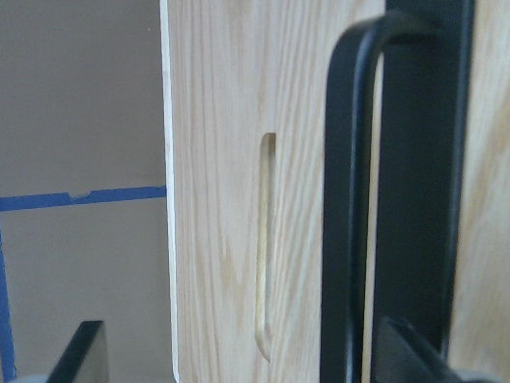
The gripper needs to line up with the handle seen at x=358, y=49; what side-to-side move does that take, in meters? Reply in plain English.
Best guess: 0.030 m to the right.
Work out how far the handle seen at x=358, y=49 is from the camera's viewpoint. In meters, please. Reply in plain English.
The depth is 0.123 m.
